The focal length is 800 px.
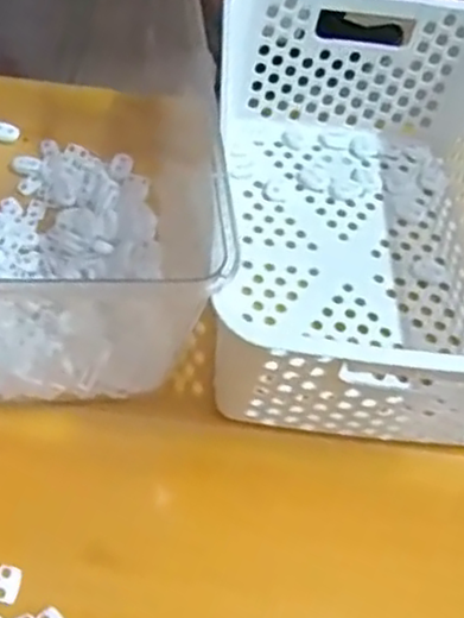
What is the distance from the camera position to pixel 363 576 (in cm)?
46.3

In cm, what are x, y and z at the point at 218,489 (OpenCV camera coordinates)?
(-0.8, 10.5, 46.9)

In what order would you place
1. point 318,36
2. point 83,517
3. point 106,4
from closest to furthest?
point 83,517, point 318,36, point 106,4

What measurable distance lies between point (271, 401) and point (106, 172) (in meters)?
0.22

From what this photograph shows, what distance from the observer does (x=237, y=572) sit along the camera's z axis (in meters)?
0.46

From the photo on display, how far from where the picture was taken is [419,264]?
575 mm

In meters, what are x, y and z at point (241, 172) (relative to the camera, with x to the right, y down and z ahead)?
(0.006, -0.102, 0.603)

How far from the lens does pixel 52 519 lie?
445mm

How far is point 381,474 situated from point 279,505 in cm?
6.4

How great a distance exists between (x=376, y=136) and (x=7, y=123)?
28.7 centimetres

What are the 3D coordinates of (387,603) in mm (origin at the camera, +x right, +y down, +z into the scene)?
(86, 163, 457)

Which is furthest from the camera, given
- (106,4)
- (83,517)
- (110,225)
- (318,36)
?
(106,4)

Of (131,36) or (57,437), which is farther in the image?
(131,36)

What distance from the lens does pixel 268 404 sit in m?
0.45

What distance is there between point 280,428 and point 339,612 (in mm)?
106

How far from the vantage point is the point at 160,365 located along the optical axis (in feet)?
1.50

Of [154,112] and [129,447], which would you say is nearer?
[129,447]

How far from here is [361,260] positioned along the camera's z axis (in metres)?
0.57

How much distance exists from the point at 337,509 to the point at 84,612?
15.7 cm

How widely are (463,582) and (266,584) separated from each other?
0.354 feet

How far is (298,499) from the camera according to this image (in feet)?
1.56

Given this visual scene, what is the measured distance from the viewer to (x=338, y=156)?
627 mm

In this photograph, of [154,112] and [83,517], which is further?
[154,112]
